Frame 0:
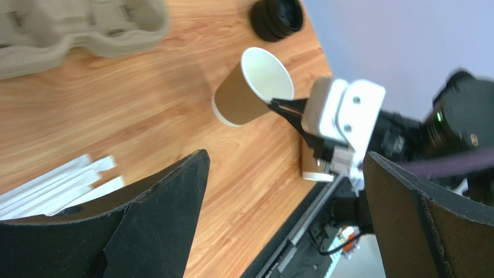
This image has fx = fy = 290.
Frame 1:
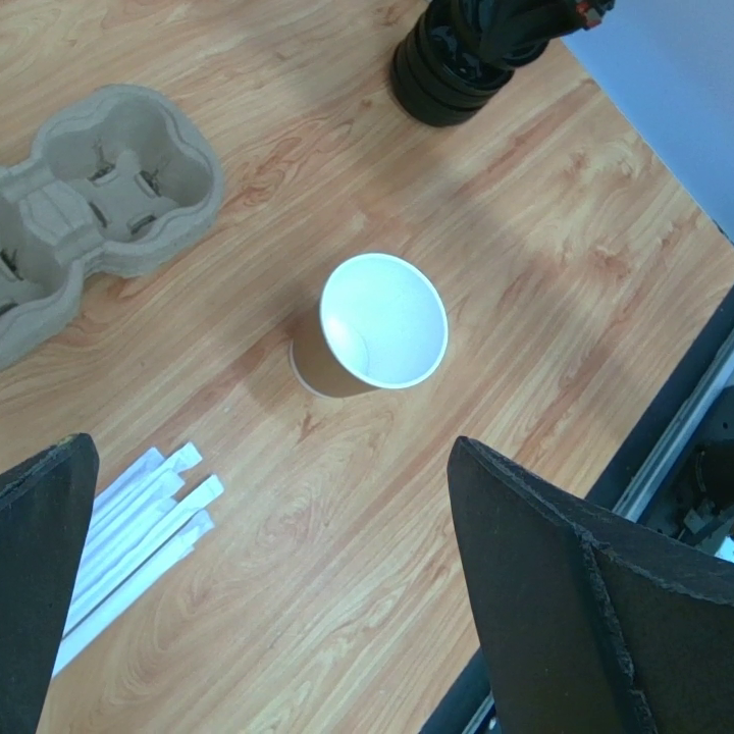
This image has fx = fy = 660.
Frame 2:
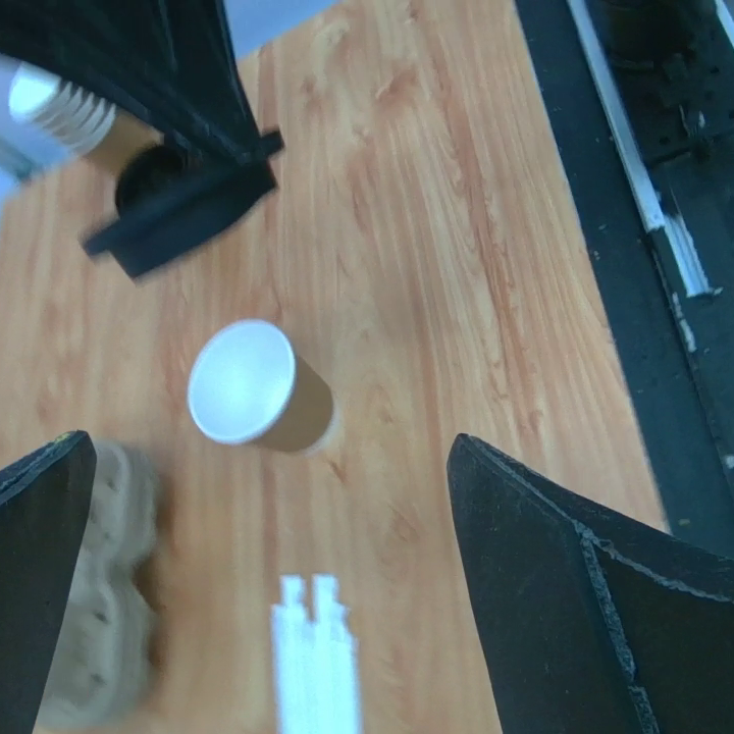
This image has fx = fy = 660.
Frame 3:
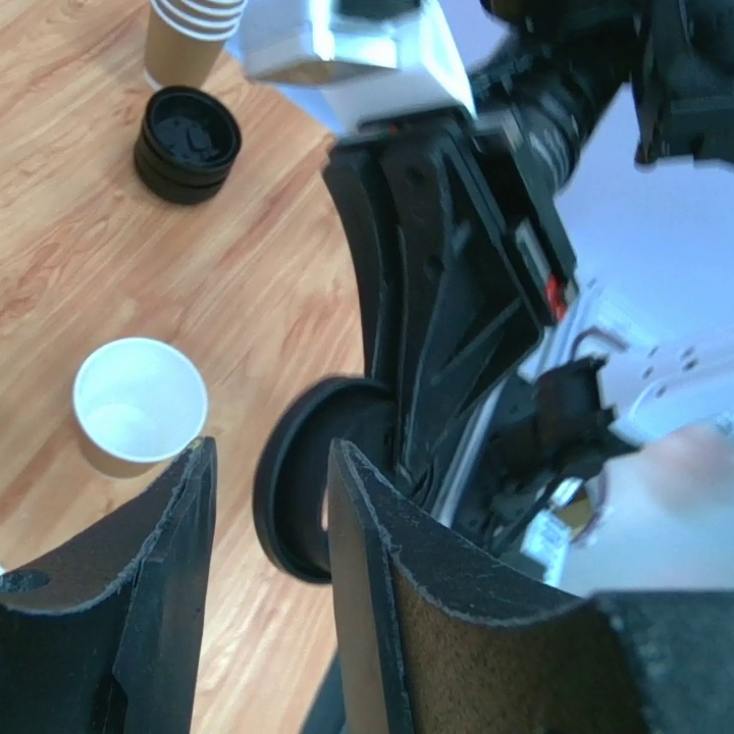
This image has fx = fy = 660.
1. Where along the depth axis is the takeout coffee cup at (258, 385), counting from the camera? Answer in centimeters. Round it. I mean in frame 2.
52 centimetres
